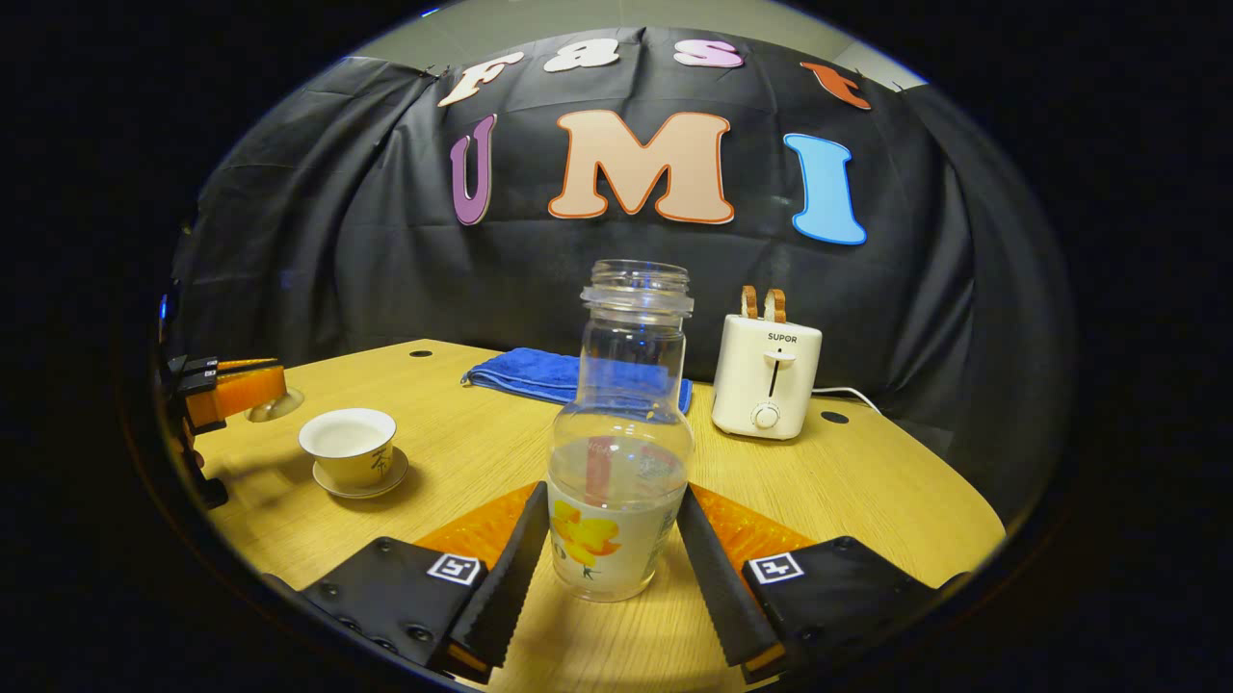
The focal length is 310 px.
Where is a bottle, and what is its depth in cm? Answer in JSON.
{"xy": [622, 434], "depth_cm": 9.7}
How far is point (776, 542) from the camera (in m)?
0.08
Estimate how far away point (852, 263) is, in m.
0.42
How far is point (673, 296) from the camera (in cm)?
9.5
